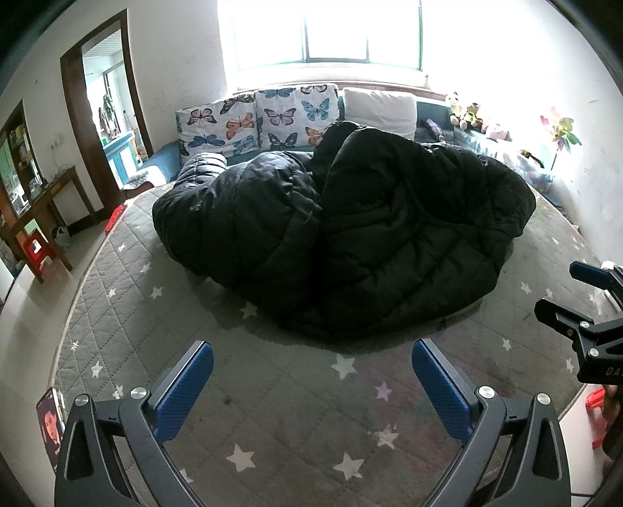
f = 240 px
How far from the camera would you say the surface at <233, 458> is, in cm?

16.9 cm

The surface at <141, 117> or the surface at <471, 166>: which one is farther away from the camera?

the surface at <141, 117>

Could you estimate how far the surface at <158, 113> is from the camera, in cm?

139.2 cm

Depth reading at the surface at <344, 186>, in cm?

23.1 cm

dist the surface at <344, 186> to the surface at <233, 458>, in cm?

29.1 cm

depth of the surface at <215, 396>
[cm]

21.6 cm

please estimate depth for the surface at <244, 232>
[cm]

24.7 cm

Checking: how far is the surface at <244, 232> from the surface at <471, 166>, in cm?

31.3 cm

